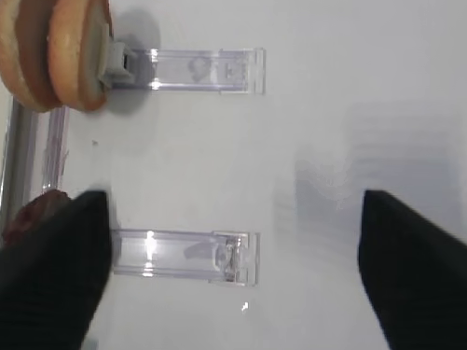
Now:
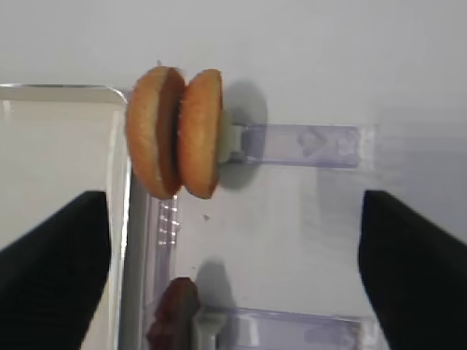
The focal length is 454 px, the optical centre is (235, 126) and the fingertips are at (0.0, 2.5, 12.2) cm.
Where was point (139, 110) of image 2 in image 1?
[1, 7]
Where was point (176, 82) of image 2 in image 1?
out of view
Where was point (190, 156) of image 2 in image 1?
[56, 59]
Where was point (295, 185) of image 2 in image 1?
[185, 109]
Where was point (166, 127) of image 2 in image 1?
[35, 32]
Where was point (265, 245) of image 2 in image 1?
[151, 167]
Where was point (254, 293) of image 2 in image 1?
[138, 214]
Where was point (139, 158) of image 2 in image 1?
[0, 57]
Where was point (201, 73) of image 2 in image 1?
out of view
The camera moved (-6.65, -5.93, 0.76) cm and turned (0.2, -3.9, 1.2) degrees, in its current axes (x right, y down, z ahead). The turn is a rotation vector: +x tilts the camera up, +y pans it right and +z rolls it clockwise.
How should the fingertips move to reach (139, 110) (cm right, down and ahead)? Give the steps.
In image 1: (1, 7)
Lens distortion: small
Without the rotation = (1, 7) rotated by (-0.2, 3.9, -1.2) degrees = (37, 17)
Parallax in x = 37 - 139 = -102 px
Pixels from centre = 37 - 235 = -198 px
Depth = (focal length * move right - pixels from centre * move ahead) / parallax = (454 * (-6.65) - (-198) * 0.76) / (-102) = (-3019.1 - (-150.48)) / (-102) = -2868.62 / (-102) = 28.1 cm
Right of the camera = (x - centre x) * depth / focal length = (139 - 235) * 28.1 / 454 = -5.9 cm
Down from the camera = (y - centre y) * depth / focal length = (110 - 126) * 28.1 / 454 = -1.0 cm
Offset = (right, down, depth) - fingertips = (-5.9, -1.0, 28.1) - (0.0, 2.5, 12.2) = (-5.9, -3.5, 15.9) cm
Would the fingertips close on that exact spot? no
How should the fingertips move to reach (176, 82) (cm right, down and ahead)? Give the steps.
In image 1: out of view, so can't triangulate
Estimated depth ~ 31.9 cm
Right of the camera = (x - centre x) * depth / focal length = (176 - 235) * 31.9 / 454 = -4.1 cm
Down from the camera = (y - centre y) * depth / focal length = (82 - 126) * 31.9 / 454 = -3.1 cm
Offset = (right, down, depth) - fingertips = (-4.1, -3.1, 31.9) - (0.0, 2.5, 12.2) = (-4.1, -5.6, 19.7) cm
Would the fingertips close on that exact spot? no
